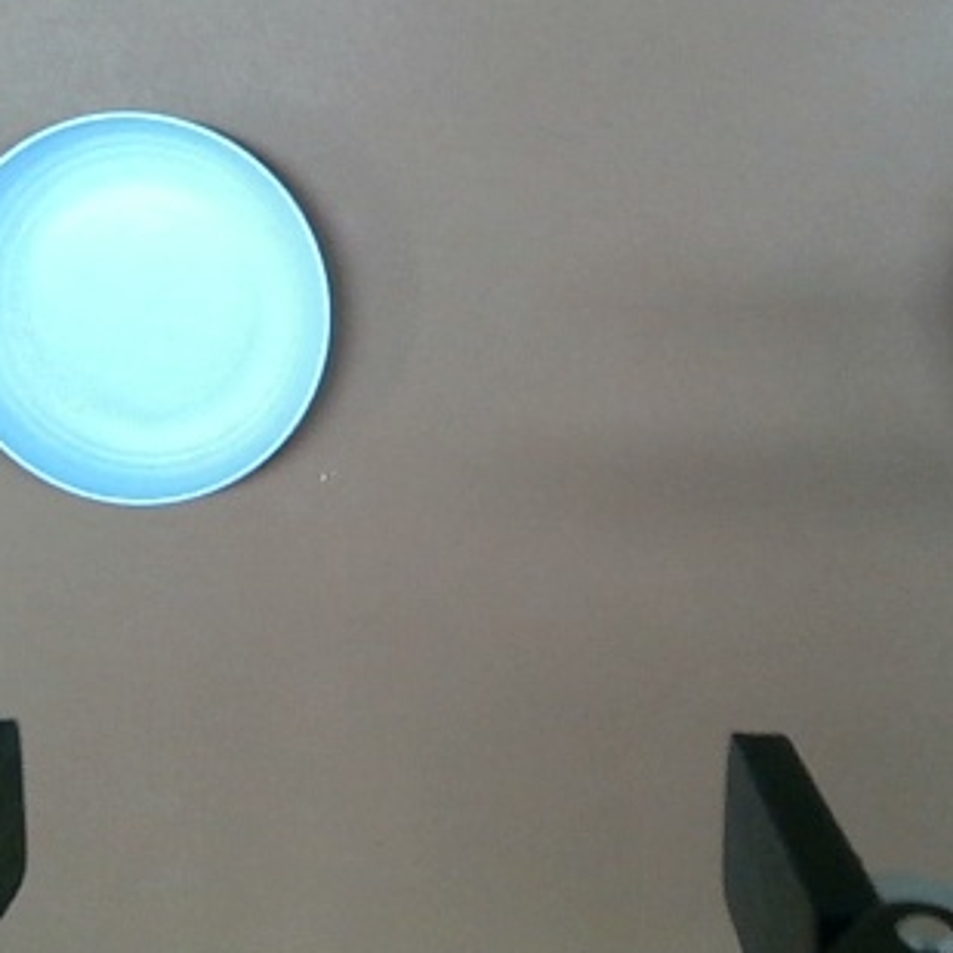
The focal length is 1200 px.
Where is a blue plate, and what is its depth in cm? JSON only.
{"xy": [137, 291], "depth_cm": 61.8}
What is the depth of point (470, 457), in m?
0.633
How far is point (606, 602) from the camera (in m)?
0.645
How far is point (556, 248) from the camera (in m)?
0.616
